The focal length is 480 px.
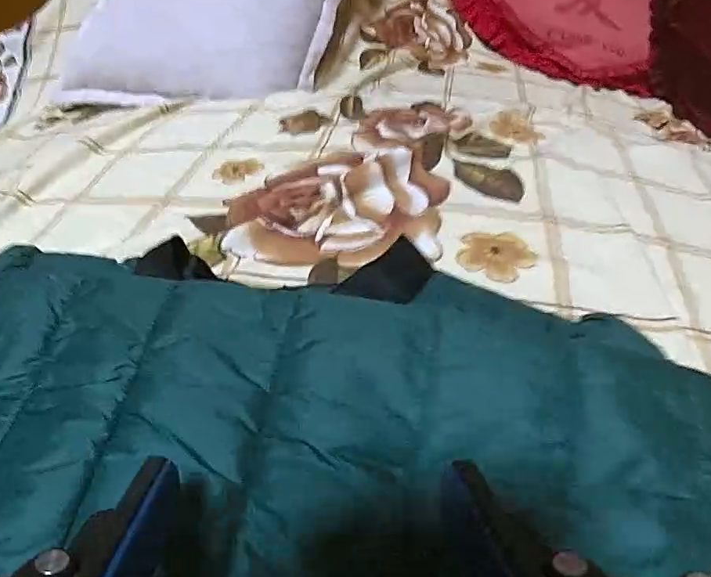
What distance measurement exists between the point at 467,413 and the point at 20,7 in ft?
4.382

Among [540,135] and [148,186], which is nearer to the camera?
[148,186]

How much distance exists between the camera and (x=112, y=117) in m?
0.552

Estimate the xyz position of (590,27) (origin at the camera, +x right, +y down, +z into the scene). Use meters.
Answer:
(0.404, -0.447, 0.655)

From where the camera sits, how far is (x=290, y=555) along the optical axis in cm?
12.2

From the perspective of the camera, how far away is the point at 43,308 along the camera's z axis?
0.207m

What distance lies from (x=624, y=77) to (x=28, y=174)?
34.19 inches

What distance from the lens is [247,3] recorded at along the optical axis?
0.540 m

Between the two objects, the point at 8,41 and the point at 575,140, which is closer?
the point at 575,140

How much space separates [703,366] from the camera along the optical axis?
238 mm

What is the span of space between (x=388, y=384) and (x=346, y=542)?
0.061 m

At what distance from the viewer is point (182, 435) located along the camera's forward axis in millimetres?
154

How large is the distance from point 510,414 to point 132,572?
13.3 centimetres

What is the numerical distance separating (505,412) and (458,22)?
784mm

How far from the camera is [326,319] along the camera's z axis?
195 mm

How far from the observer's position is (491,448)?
0.496 feet

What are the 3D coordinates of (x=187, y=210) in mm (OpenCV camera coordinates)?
(-132, -64, 364)

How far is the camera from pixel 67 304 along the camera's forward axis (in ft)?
0.689

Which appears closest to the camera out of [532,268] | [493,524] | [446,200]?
[493,524]

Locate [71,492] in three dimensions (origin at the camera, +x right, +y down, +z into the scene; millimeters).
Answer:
(-100, 70, 137)

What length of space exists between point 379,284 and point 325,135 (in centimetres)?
26.1

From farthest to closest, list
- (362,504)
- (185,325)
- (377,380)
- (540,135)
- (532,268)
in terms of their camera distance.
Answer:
(540,135) → (532,268) → (185,325) → (377,380) → (362,504)

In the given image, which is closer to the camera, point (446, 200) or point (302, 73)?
point (446, 200)
